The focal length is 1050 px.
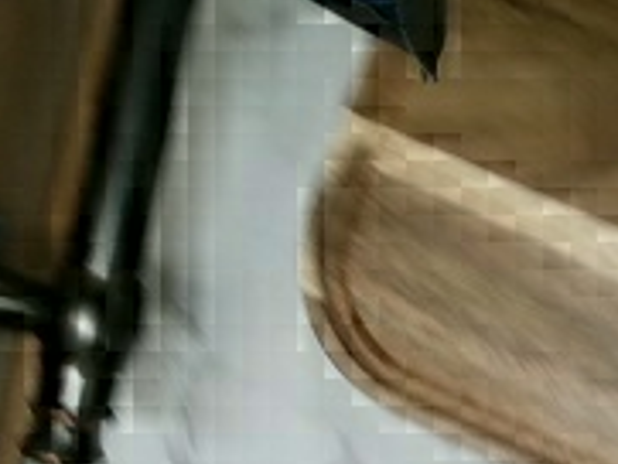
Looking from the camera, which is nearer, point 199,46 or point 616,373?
point 616,373

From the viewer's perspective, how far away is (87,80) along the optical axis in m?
0.395

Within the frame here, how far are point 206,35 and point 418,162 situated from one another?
95 millimetres

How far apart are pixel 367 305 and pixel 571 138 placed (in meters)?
0.091

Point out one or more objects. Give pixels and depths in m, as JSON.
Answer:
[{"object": "handle", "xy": [117, 179], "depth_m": 0.315}]

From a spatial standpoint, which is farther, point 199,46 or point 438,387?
point 199,46

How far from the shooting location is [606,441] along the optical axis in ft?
1.120

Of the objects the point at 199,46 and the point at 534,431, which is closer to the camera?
the point at 534,431

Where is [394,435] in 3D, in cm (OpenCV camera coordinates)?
(3.0, 7.2, 37.1)

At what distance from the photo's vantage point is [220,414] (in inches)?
15.22

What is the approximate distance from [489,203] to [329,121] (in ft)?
0.224

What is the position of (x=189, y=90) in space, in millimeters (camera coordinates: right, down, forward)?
(-42, -51, 401)

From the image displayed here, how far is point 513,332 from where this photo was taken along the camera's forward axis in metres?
0.351

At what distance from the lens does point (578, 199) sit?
350 millimetres

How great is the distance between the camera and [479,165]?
0.359m

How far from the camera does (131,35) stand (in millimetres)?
317

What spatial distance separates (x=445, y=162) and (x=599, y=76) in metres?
0.060

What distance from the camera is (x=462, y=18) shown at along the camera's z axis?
0.365 metres
